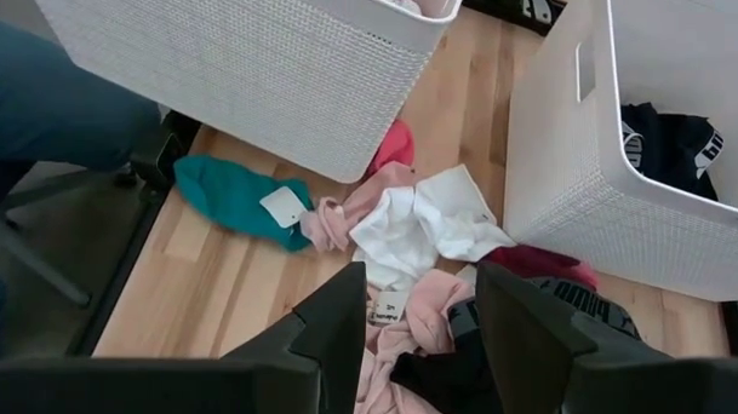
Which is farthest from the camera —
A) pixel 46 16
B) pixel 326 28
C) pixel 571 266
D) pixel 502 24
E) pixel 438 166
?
pixel 502 24

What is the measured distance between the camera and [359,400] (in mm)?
355

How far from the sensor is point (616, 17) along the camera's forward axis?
0.470 m

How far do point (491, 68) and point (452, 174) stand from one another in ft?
0.729

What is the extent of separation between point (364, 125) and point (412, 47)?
0.303 feet

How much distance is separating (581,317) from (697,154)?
602 mm

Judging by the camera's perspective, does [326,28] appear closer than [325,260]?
Yes

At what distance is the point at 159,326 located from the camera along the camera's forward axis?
0.376m

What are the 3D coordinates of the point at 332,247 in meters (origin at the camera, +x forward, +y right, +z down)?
(0.415, -0.038, 0.043)

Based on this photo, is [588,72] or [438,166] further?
[438,166]

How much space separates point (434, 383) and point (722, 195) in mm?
539

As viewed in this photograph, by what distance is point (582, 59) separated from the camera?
0.387 metres

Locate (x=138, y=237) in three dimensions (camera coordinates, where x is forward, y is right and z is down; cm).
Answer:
(40.4, -23.4, 3.2)

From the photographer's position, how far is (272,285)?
412 mm

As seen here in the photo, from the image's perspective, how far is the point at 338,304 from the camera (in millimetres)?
78

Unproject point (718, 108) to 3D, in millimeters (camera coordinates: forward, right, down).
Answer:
(533, 490, -139)

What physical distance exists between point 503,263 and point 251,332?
281mm

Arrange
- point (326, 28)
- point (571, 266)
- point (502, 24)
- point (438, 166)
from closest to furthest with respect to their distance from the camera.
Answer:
point (326, 28) → point (571, 266) → point (438, 166) → point (502, 24)

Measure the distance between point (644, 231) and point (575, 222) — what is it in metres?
0.061

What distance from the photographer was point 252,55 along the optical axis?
1.025 feet

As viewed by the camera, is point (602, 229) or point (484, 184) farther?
point (484, 184)

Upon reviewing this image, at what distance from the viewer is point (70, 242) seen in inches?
46.37

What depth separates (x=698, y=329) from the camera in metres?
0.490
